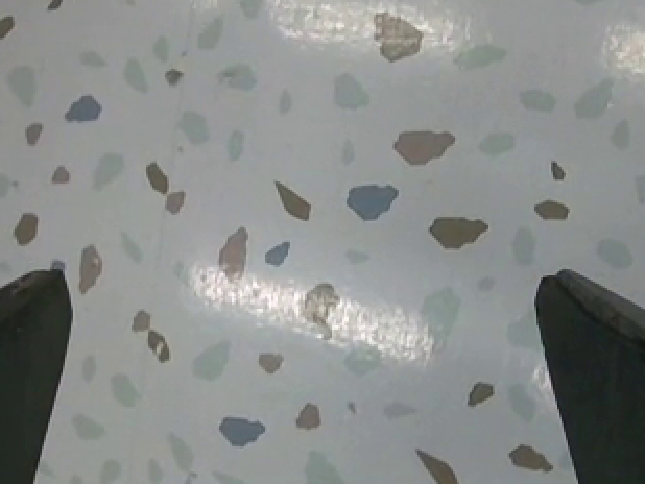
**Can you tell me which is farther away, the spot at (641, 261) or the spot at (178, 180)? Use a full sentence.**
Comparing the spot at (178, 180) and the spot at (641, 261), the more distant object is the spot at (178, 180).

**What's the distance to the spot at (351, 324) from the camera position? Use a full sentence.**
The z-distance from the camera to the spot at (351, 324) is 29.2 centimeters.

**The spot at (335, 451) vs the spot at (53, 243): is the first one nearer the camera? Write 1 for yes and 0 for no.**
1

